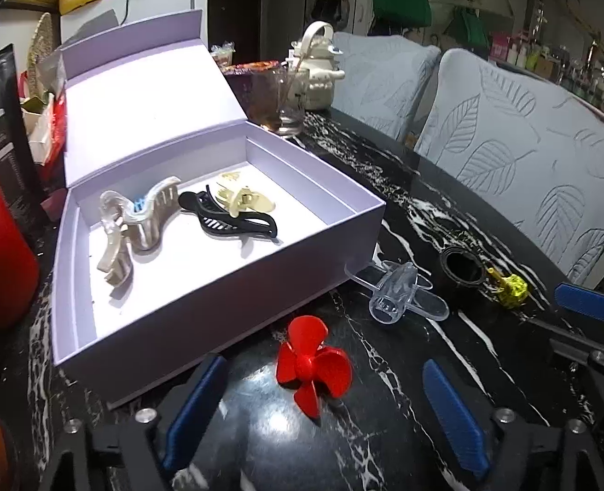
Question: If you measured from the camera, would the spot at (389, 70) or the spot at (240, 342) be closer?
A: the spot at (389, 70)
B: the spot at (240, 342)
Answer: B

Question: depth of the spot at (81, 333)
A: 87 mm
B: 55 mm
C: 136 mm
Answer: C

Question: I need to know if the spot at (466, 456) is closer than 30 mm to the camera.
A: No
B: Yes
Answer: A

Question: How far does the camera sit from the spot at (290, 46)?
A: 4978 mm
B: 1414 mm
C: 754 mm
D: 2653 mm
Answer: D

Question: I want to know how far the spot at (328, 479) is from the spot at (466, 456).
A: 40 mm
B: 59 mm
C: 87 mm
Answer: C

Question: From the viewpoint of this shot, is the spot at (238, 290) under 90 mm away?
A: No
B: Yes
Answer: A

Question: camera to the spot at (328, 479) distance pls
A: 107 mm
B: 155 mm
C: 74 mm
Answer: A

